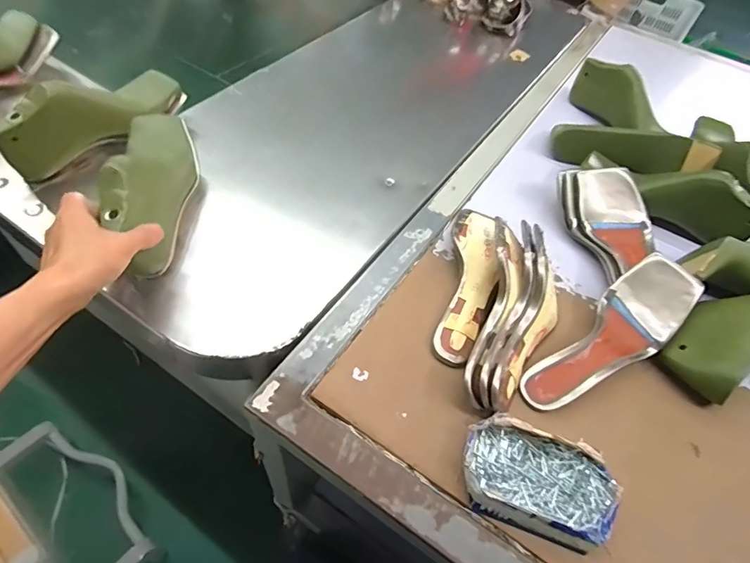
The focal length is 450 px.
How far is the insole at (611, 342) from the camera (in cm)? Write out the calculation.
Edge pixels: (679, 265), (537, 409)
Physical span ~ 21.5 cm
Span in pixels = sqrt((679 - 537)**2 + (409 - 265)**2) = 202 px
Distance = focal length * physical span / span in pixels = 450 * 21.5 / 202 = 47.9 cm
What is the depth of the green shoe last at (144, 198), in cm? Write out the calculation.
Edge pixels: (180, 118), (129, 270)
Physical span ~ 18.8 cm
Span in pixels = sqrt((180 - 129)**2 + (270 - 118)**2) = 160 px
Distance = focal length * physical span / span in pixels = 450 * 18.8 / 160 = 52.9 cm
